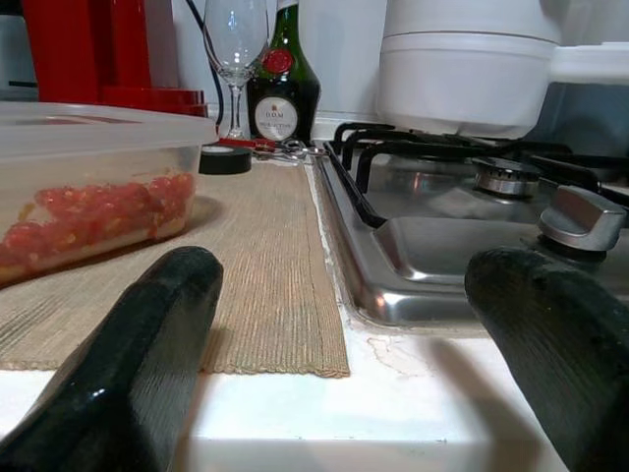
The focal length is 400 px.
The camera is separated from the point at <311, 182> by 0.369 meters.
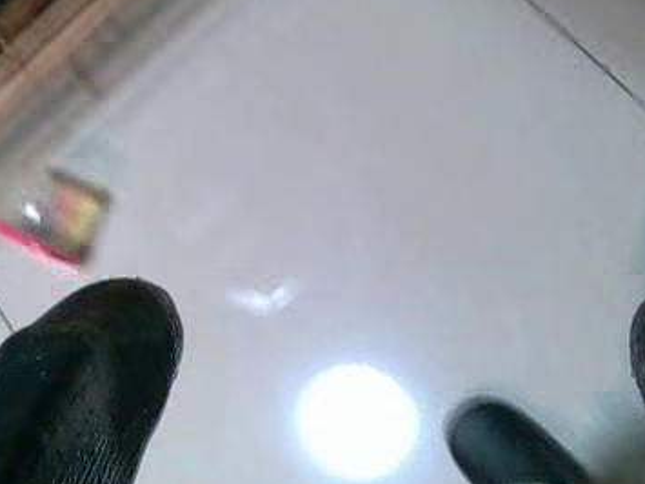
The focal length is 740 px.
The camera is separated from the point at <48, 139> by 0.733 meters.
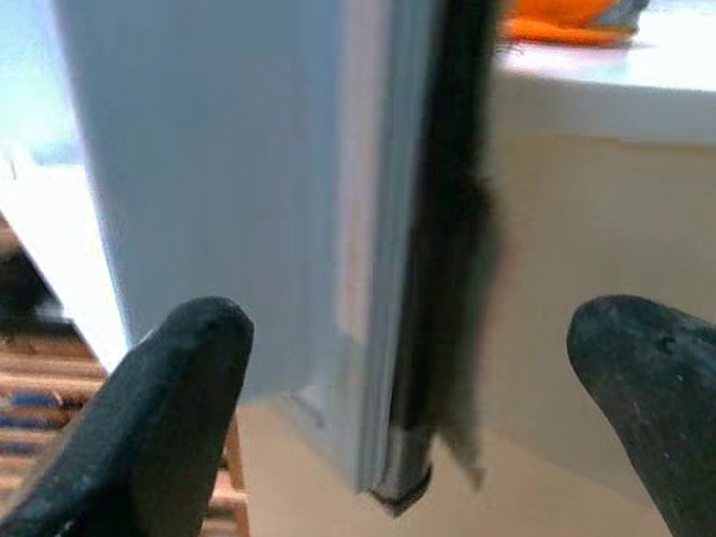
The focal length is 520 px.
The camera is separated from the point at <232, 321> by 0.091 meters.
